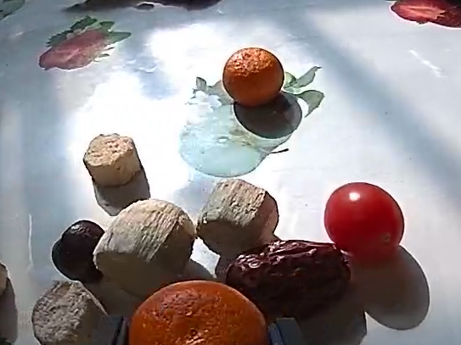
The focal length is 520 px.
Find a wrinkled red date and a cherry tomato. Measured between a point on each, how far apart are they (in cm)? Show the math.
Wrinkled red date: at (289, 276), depth ≈ 17.4 cm
Cherry tomato: at (363, 219), depth ≈ 17.9 cm
Gap across the image ≈ 3.4 cm
Depth gap = 17.9 - 17.4 = 0.5 cm
Total distance = √(gap across the image² + depth gap²) = √(3.4² + 0.5²) = 3.4 cm
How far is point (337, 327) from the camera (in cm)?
17.8
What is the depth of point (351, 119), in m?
0.253
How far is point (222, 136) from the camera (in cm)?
26.6
